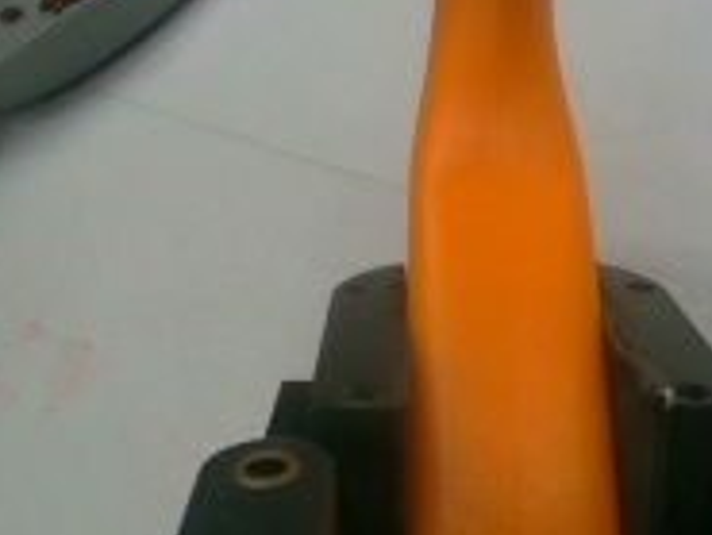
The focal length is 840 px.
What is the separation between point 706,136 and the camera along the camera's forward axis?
0.638 ft

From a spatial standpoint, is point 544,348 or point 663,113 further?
point 663,113

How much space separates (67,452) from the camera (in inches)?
9.74

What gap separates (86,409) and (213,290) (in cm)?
5.2

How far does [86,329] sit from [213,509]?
0.223 meters

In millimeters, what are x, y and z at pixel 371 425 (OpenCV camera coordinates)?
(2, 14, 76)

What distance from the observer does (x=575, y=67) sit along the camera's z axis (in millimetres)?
230

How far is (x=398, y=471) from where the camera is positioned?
7.7 centimetres

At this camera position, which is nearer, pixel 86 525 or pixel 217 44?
pixel 86 525

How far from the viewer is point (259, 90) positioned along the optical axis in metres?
0.305

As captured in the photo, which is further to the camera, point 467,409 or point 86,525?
point 86,525

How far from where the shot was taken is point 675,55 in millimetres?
213

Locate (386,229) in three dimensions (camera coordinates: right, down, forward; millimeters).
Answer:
(9, -11, 232)

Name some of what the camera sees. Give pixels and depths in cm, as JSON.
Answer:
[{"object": "dustpan", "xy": [36, 1], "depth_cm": 44.7}]

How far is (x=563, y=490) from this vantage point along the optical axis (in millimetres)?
80

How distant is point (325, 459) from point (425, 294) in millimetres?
26

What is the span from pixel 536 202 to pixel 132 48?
31.5 cm

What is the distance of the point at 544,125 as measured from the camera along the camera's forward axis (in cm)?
10.1
